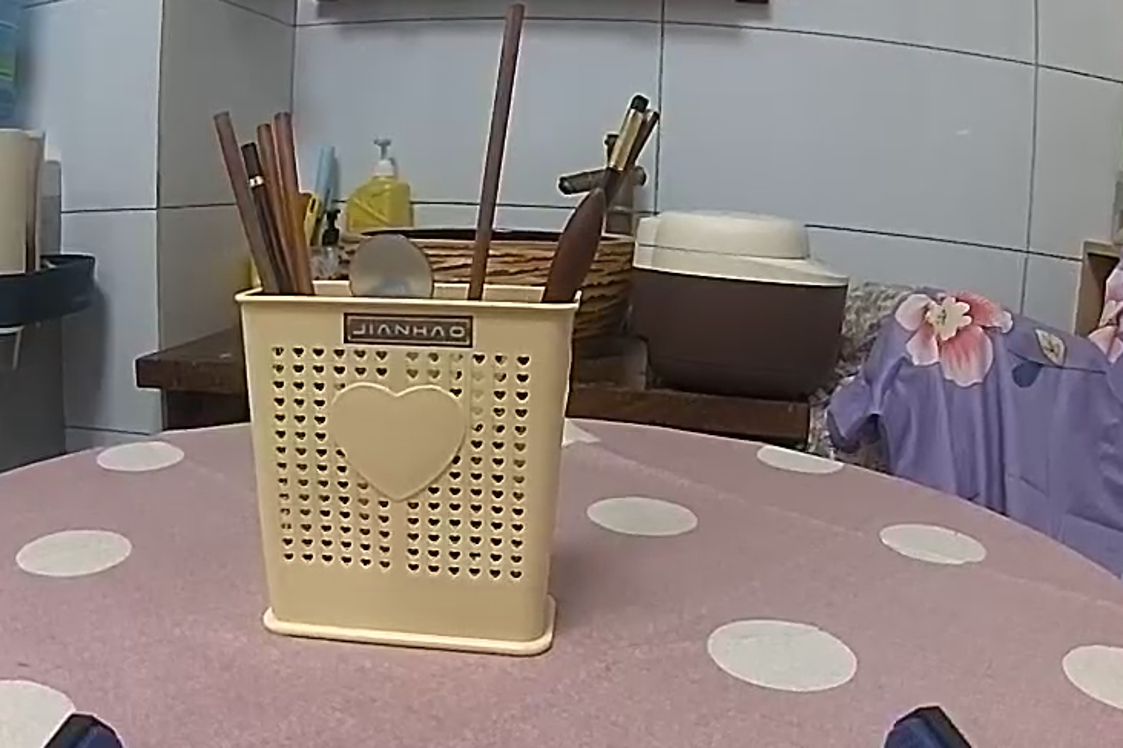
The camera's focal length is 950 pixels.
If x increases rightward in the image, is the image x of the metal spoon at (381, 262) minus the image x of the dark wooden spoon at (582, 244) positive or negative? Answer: Negative
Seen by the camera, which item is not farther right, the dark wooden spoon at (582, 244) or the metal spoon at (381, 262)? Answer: The metal spoon
